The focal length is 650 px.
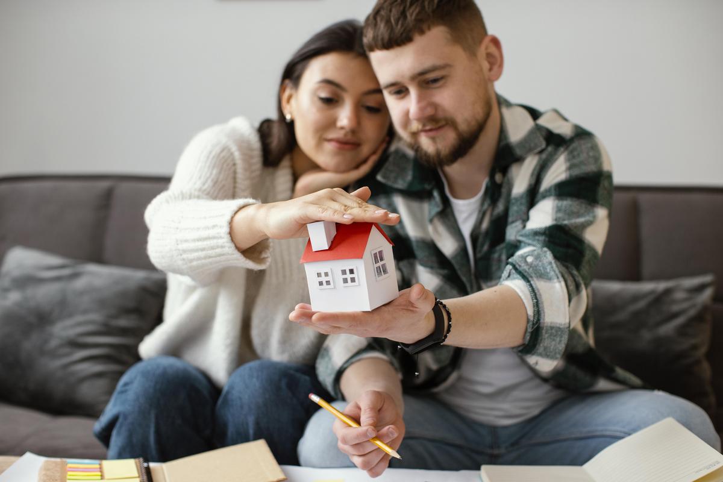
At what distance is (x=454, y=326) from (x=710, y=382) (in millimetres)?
880

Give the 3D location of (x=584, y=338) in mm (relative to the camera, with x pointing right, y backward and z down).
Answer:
(427, -1241, 187)

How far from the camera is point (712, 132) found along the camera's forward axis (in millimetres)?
1855

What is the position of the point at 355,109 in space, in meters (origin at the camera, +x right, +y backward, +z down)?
(-0.01, -1.27, -0.26)

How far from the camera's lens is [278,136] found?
1342mm

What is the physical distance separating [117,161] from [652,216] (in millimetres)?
1659

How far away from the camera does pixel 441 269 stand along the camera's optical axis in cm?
126

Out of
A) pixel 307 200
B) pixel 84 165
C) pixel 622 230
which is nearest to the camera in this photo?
pixel 307 200

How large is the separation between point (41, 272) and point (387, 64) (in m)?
1.09

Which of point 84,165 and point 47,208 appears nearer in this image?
point 47,208

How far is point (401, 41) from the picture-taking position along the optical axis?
1.16 metres

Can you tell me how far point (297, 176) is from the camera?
137 cm

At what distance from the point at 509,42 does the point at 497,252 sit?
0.89 metres

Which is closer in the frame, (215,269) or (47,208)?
(215,269)

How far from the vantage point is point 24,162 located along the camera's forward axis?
7.39 ft

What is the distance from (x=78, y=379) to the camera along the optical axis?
1.56m

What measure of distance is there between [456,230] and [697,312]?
0.67 metres

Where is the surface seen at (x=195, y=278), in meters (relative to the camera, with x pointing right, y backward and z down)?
(-0.30, -1.18, 0.07)

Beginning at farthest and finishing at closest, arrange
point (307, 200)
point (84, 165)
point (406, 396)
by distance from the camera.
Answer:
point (84, 165)
point (406, 396)
point (307, 200)

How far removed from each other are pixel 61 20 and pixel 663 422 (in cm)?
211

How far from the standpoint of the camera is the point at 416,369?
1.27 m

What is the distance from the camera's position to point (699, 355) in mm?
1483

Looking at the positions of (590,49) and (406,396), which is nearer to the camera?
(406,396)
